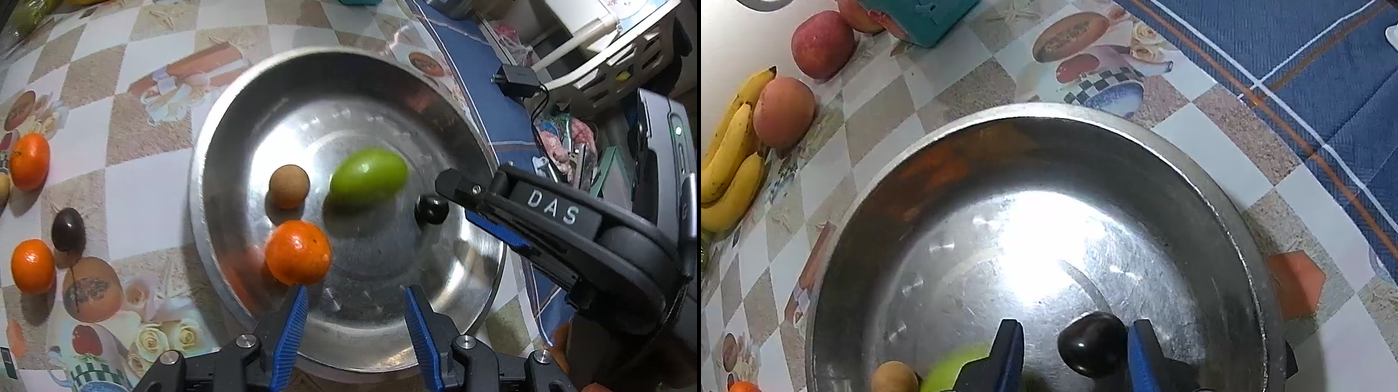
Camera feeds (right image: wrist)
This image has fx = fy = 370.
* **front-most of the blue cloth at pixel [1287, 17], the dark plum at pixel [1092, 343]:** The dark plum.
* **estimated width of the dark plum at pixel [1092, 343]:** 3 centimetres.
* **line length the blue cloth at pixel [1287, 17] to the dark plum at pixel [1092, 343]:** 22 centimetres.
